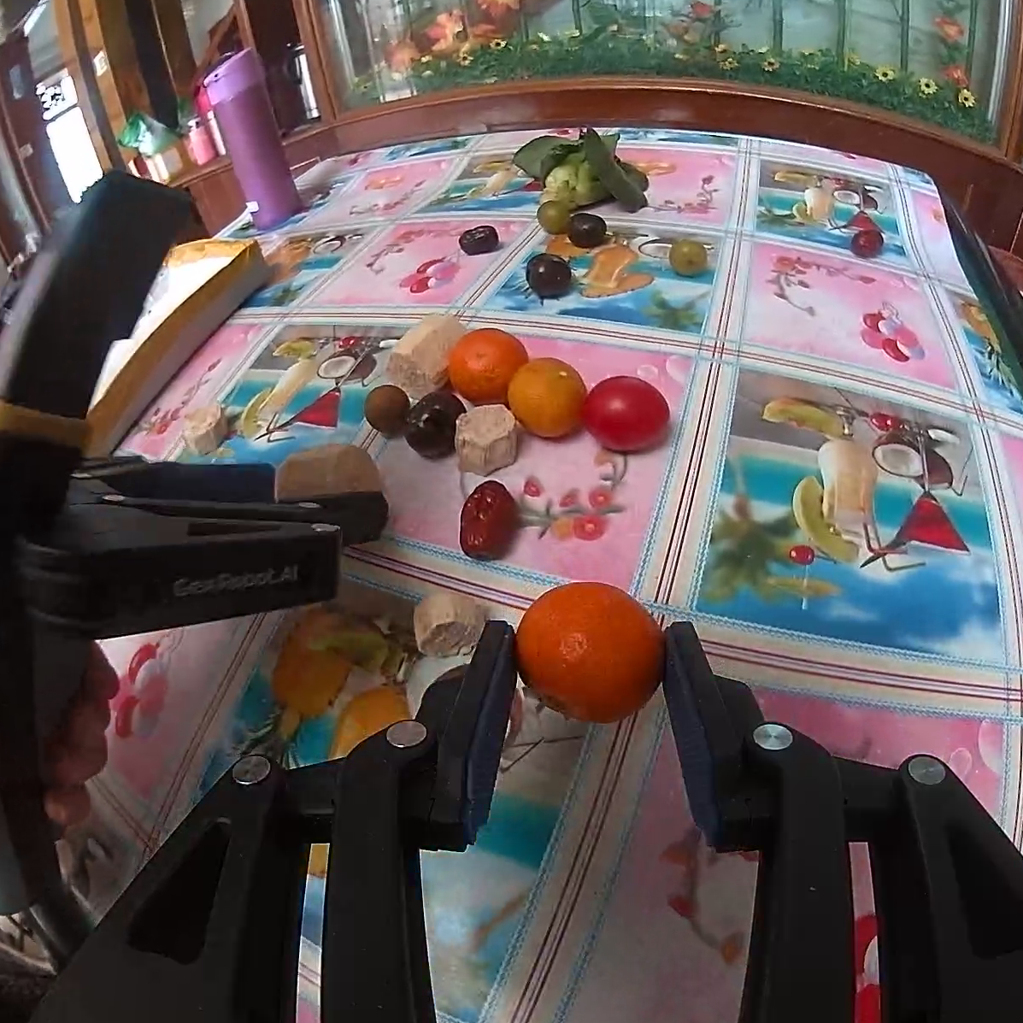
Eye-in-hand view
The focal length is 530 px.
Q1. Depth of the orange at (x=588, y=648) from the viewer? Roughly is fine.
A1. 0.11 m

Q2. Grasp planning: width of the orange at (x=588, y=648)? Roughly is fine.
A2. 0.03 m

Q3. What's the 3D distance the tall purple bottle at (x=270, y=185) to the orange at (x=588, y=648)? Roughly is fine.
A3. 0.61 m

